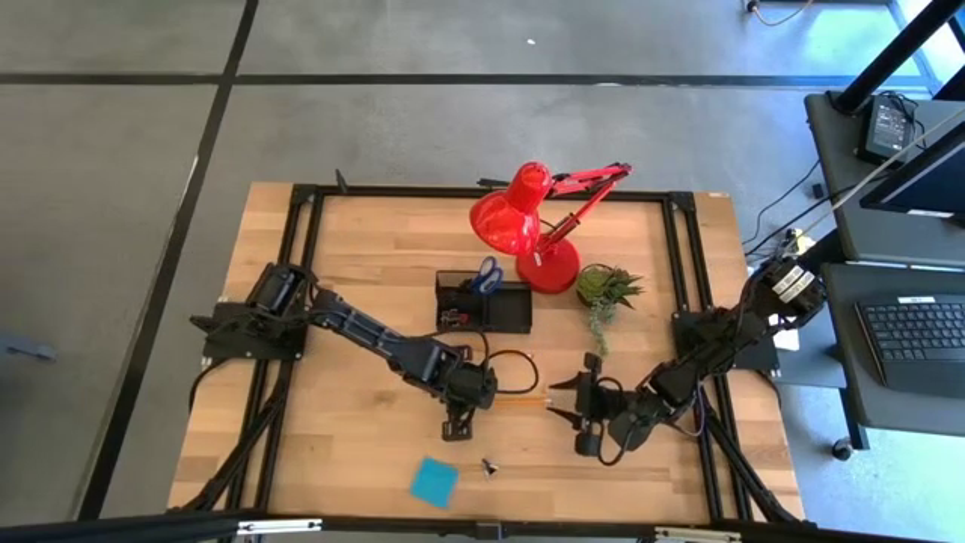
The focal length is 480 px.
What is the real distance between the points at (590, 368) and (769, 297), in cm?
32.5
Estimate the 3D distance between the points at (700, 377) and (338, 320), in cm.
56.6
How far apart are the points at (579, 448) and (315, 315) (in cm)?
51.4
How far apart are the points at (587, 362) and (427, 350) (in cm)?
31.4
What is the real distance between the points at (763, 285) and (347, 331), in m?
0.61
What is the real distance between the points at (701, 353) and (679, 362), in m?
0.06
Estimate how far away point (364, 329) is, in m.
0.72
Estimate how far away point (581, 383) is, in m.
0.91
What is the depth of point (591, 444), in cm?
86.0
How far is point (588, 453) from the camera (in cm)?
85.4
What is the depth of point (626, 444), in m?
0.77
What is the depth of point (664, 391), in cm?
80.7
